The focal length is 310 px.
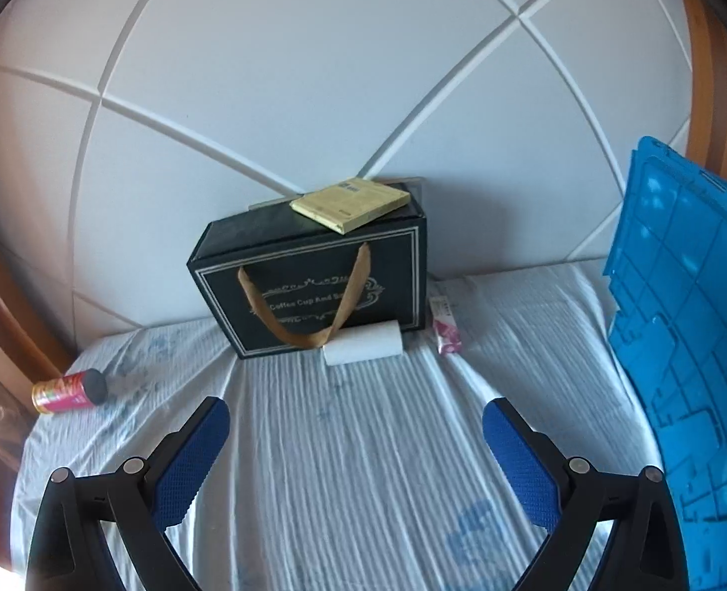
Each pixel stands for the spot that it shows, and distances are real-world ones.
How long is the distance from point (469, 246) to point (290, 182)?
289mm

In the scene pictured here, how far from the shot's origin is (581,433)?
0.923 ft

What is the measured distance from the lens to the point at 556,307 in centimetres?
44.0

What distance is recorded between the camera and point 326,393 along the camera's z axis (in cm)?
38.3

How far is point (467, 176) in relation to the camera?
0.395m

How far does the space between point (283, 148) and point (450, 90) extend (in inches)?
8.86

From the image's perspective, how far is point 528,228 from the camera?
458mm

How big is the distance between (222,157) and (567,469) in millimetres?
435

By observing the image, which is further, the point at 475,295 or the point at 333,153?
the point at 475,295

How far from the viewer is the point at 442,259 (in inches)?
19.00

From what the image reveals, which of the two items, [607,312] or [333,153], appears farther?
[607,312]

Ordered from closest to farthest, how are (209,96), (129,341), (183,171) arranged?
(209,96) → (183,171) → (129,341)

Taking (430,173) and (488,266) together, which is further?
(488,266)

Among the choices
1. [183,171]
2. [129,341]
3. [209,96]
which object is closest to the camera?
[209,96]

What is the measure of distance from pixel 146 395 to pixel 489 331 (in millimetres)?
553

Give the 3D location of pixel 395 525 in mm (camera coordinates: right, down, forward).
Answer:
(34, 232, 249)

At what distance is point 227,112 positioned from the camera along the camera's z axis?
1.000 feet

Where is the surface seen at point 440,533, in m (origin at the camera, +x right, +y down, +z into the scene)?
(0.079, 0.238, 0.235)

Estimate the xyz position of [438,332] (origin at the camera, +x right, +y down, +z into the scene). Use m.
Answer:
(0.102, 0.050, 0.409)

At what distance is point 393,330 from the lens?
0.382 metres

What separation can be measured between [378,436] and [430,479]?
0.080 metres

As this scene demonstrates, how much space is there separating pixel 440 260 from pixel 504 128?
0.233 meters

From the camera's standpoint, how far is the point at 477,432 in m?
0.315
